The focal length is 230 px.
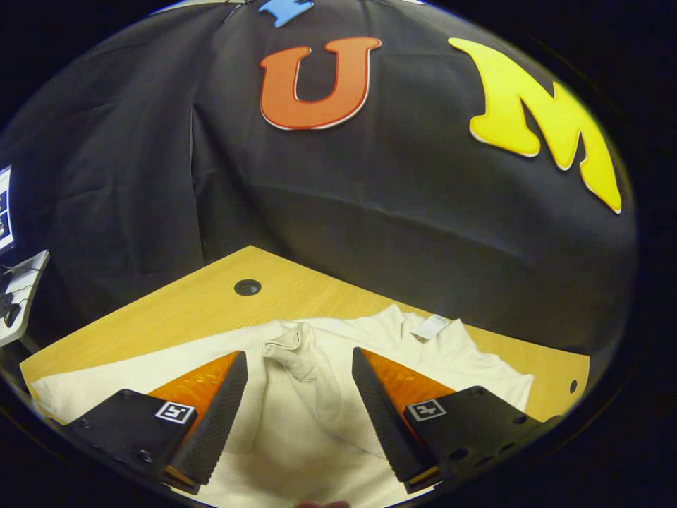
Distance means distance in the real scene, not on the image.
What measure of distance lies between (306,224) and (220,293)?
9.64 inches

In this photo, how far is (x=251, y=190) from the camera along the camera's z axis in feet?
1.651

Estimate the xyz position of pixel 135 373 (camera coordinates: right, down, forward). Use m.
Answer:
(-0.279, 0.197, 0.177)

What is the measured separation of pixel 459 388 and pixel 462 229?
27.8cm

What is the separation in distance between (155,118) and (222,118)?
0.236m

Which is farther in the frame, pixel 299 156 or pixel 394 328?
pixel 299 156

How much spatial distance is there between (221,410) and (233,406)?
0.019m

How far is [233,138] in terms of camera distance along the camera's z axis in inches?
18.28

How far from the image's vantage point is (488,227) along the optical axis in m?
0.308

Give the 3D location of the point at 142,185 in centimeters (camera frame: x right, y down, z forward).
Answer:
(-58.1, -25.1, 46.7)

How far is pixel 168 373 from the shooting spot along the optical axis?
0.652 feet

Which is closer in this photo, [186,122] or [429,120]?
[429,120]

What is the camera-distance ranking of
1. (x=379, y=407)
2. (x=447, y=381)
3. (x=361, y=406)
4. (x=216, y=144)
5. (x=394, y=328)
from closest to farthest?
(x=379, y=407), (x=361, y=406), (x=447, y=381), (x=394, y=328), (x=216, y=144)

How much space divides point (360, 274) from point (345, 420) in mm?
324

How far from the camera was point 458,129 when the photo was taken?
269mm

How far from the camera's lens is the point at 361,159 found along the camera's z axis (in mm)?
370

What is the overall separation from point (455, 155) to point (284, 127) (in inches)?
13.29

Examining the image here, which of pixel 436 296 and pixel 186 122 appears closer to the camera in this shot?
pixel 436 296

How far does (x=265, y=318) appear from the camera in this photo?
356 millimetres

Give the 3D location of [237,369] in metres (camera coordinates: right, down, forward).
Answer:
(-0.060, 0.082, 0.113)

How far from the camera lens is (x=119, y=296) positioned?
56.6 centimetres

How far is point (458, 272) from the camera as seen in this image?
36.5 centimetres

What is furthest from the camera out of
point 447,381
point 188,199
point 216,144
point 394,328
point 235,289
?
point 188,199
